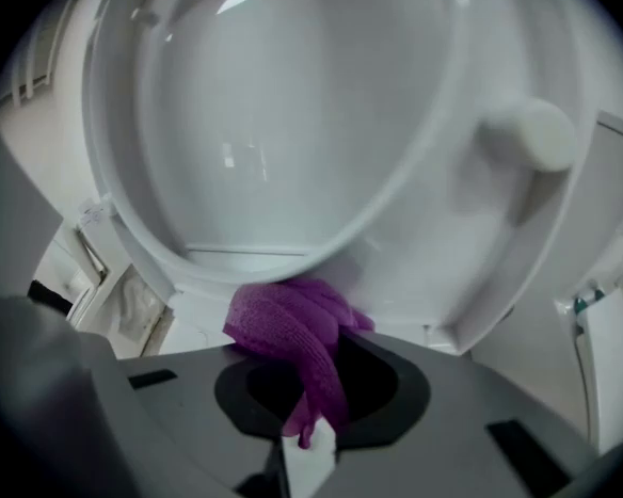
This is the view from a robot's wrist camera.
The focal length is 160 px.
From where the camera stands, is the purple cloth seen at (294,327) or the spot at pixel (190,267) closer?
purple cloth seen at (294,327)
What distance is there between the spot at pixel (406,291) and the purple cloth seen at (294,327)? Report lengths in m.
0.115
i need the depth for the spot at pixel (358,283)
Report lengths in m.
0.156
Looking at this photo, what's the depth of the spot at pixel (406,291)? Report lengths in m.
0.137
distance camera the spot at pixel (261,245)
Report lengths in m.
0.178
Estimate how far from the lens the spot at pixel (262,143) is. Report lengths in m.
0.115
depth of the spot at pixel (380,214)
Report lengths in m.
0.122
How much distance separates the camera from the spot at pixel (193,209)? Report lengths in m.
0.174
